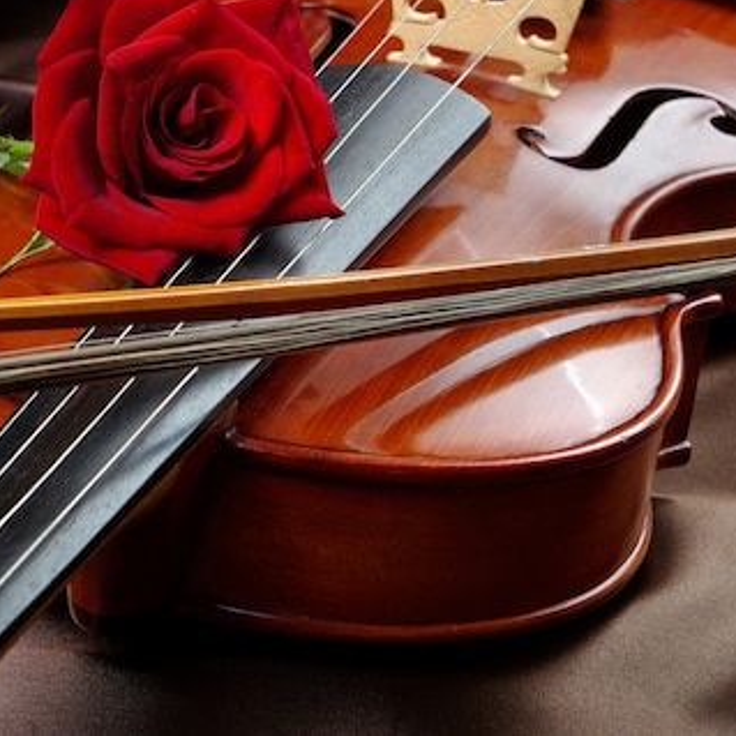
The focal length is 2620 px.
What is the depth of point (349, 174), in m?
0.517
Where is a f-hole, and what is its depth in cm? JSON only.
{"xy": [633, 125], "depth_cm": 58.7}
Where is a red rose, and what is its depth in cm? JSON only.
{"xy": [176, 125], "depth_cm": 48.7}
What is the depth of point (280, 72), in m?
0.491
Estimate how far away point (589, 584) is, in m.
0.499
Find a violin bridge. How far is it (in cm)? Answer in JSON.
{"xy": [485, 10], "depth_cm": 58.8}
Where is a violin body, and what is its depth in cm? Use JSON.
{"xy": [478, 402], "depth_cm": 48.0}
